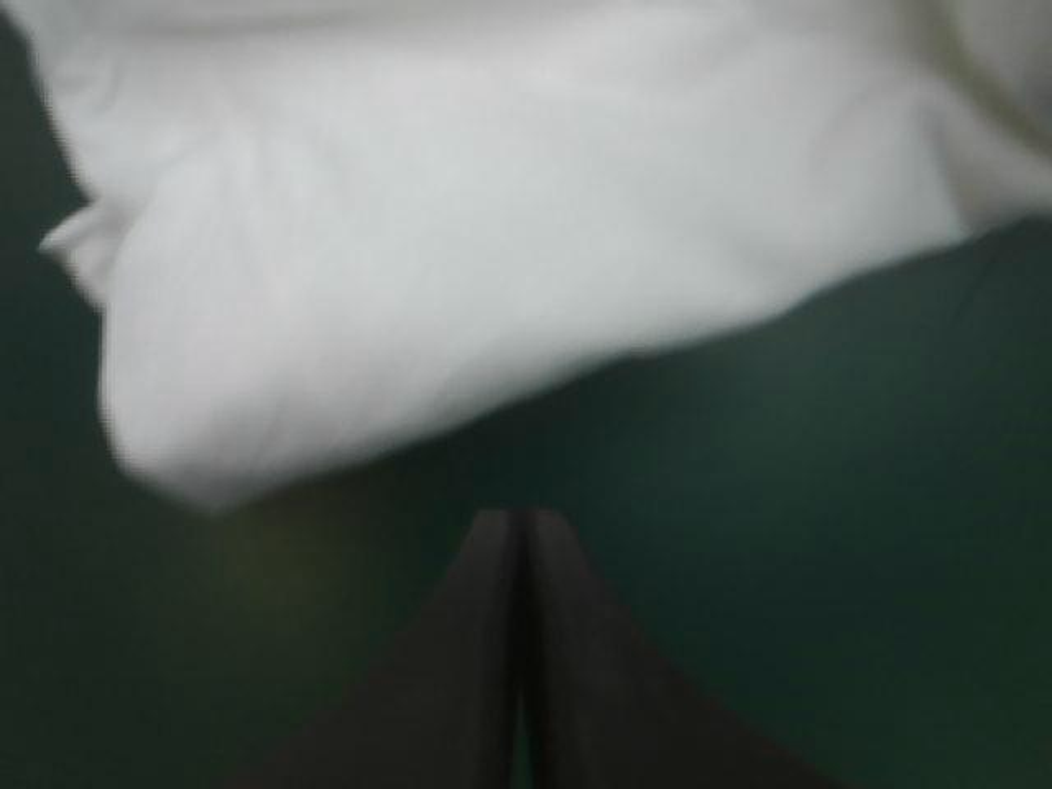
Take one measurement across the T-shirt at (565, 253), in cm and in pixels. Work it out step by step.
Real span ≈ 23.3 cm
Endpoints: (55, 253), (913, 253)
Span in pixels = 913 - 55 = 858 px
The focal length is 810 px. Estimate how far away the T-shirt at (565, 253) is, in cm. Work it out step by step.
Depth = focal length × real span / span in pixels = 810 × 23.3 / 858 = 22.0 cm
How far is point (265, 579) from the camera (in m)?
0.239
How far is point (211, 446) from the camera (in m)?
0.227
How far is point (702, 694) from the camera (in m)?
0.073
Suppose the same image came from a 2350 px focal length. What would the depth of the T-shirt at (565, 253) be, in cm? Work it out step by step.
Depth = focal length × real span / span in pixels = 2350 × 23.3 / 858 = 63.8 cm
